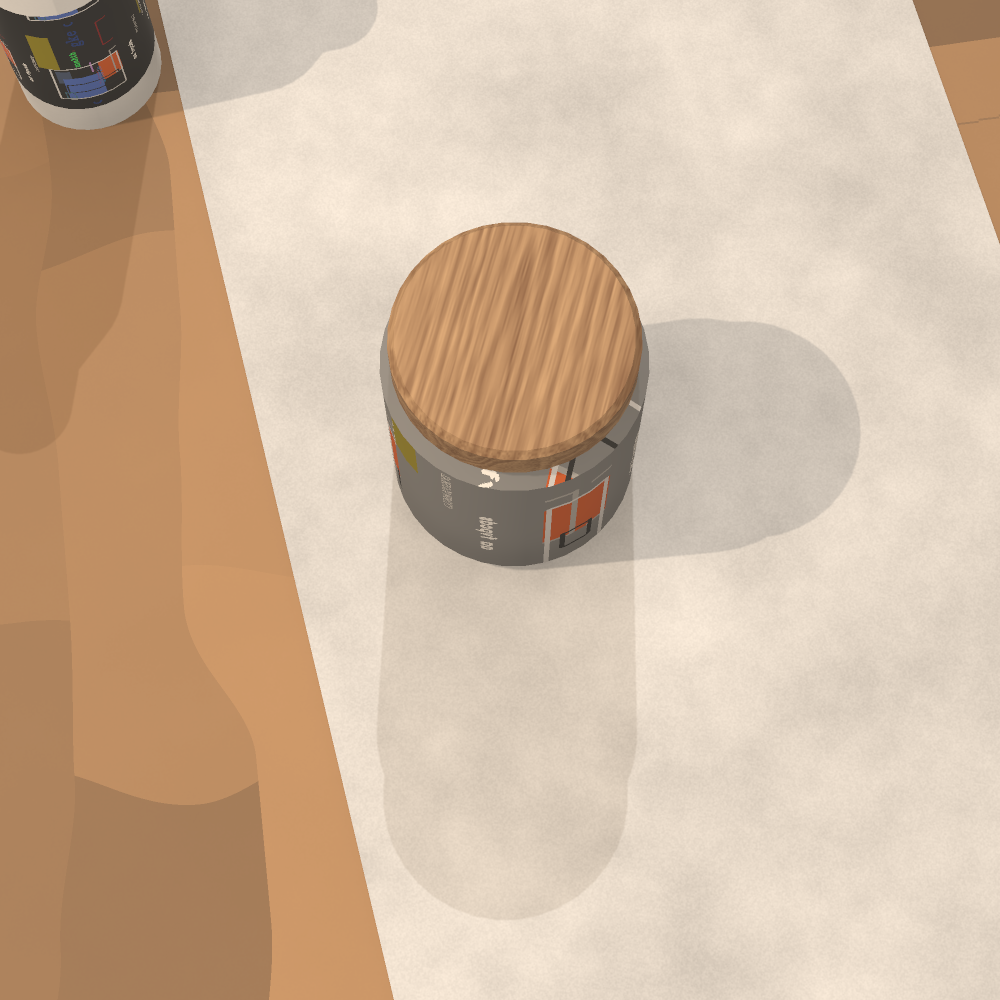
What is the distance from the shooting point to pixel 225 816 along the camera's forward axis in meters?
0.648

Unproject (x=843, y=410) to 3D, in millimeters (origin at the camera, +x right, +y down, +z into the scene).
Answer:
(112, -29, 687)

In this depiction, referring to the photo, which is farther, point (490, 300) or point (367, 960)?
point (367, 960)

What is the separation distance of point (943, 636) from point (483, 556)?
0.484ft

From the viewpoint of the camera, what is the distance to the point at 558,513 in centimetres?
61.9

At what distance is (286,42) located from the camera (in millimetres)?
728

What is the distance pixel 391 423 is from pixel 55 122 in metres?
0.196

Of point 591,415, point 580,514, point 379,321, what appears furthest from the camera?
point 379,321

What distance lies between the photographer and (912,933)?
0.637 m

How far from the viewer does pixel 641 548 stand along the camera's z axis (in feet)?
2.209

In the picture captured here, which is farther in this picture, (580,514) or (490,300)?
(580,514)

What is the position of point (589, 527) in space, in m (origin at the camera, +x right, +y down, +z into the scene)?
(0.028, 0.009, 0.652)

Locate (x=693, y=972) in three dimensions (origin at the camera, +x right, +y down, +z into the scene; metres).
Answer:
(0.058, 0.142, 0.634)

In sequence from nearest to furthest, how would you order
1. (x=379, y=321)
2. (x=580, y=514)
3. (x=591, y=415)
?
1. (x=591, y=415)
2. (x=580, y=514)
3. (x=379, y=321)

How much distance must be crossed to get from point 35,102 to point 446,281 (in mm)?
203

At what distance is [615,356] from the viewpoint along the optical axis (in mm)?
581

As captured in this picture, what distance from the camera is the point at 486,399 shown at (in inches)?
22.71

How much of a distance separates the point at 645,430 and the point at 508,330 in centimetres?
11.4

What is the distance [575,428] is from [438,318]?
50mm

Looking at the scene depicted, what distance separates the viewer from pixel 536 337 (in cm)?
58.2

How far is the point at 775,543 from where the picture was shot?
67.4 centimetres

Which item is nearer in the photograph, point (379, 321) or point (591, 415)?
point (591, 415)

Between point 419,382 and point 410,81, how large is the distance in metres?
0.183
